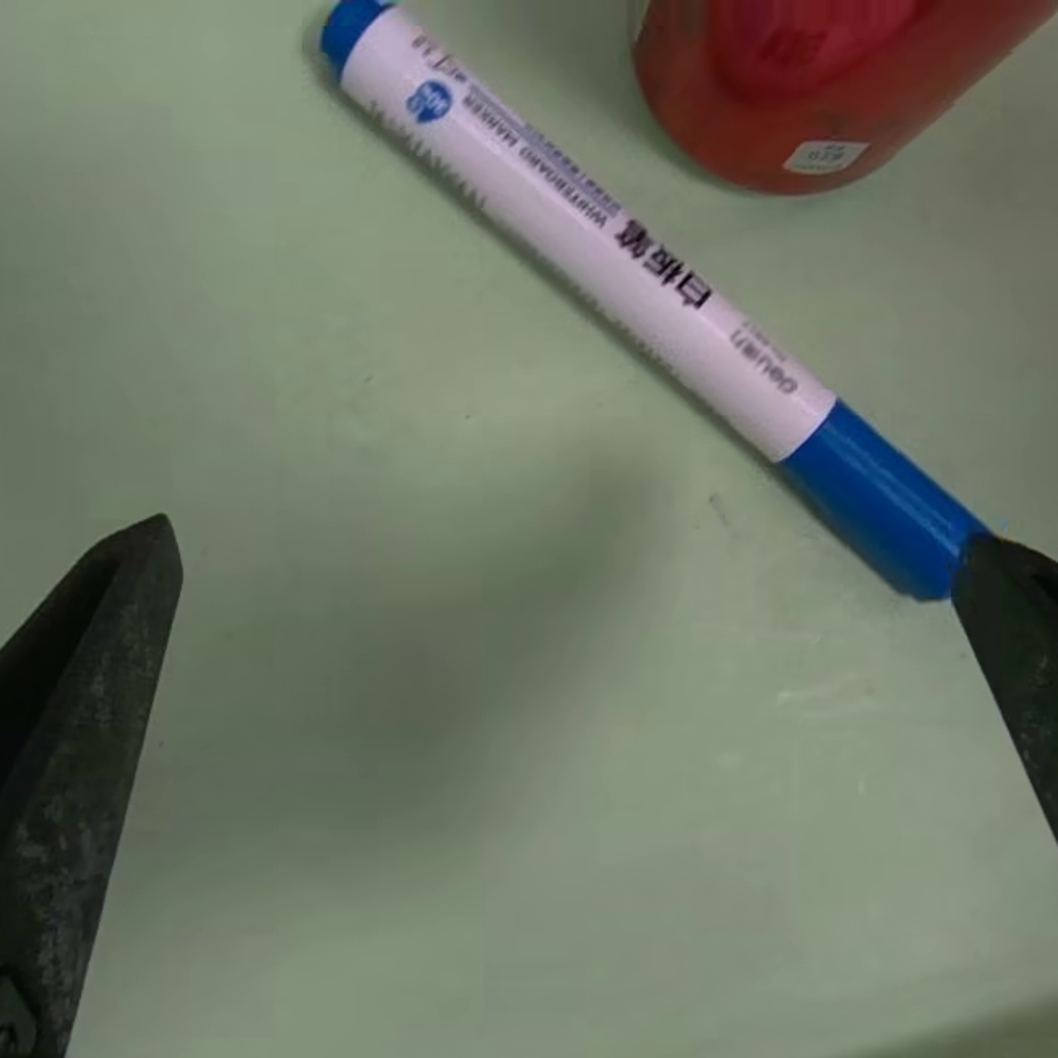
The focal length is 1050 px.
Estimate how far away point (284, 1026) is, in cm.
19.2
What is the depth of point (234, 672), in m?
0.19
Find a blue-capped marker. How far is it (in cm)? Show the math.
Location: (891, 508)
Edges: (619, 325), (679, 259)
Size in the image = √((679 - 619)² + (325 - 259)²) = 89 px
Real size ≈ 1.5 cm
Distance = focal length × real size / size in the image = 1050 × 1.5 / 89 = 17.7 cm
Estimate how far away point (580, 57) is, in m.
0.19
